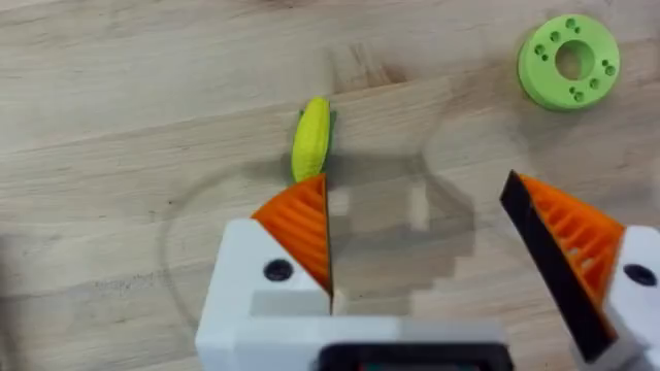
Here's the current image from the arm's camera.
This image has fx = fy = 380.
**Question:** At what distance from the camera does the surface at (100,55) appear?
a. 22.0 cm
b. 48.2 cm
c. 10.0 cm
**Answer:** a. 22.0 cm

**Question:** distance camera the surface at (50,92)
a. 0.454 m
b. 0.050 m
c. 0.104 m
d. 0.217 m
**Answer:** d. 0.217 m

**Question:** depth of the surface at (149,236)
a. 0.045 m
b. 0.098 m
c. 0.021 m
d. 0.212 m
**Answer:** d. 0.212 m

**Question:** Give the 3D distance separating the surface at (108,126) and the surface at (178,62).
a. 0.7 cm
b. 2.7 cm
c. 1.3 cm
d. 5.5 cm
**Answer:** d. 5.5 cm

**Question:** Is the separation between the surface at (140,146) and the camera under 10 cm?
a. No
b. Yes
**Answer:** a. No

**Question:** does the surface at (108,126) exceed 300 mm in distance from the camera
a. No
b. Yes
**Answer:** a. No

